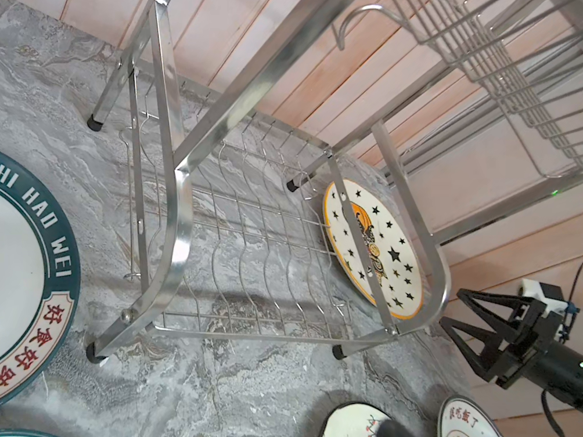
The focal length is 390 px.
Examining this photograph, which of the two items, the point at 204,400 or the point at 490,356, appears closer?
the point at 204,400

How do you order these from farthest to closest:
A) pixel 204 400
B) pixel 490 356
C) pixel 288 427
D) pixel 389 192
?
pixel 389 192
pixel 490 356
pixel 288 427
pixel 204 400

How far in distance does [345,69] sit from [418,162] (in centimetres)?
29.3

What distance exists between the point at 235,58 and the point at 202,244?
0.911 ft

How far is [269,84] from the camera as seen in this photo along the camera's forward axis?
0.612 ft

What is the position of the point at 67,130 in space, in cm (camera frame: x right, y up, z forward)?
(-22.2, 8.3, 34.7)

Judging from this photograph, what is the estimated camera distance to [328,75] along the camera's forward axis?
63.7cm

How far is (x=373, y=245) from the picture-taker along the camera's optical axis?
0.670 meters

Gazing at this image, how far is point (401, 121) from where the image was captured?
2.594ft

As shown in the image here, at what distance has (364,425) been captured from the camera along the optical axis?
0.461 meters

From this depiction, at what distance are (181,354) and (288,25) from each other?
0.892 ft

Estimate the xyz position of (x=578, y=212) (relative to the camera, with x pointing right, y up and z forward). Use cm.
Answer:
(40.9, 0.8, 73.1)

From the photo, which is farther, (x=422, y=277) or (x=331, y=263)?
(x=422, y=277)

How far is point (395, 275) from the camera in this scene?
66.9 cm

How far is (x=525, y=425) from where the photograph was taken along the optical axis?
2.339 ft

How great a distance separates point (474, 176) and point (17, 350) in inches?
31.19

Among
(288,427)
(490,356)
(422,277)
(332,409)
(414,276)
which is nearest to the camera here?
(288,427)

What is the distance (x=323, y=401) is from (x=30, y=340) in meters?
0.317

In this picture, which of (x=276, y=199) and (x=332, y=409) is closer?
(x=332, y=409)

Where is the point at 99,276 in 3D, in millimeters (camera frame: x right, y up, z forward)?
(-165, -48, 307)

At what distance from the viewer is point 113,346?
259mm

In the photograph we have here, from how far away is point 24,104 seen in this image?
32.2cm

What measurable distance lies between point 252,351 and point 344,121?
0.456 meters
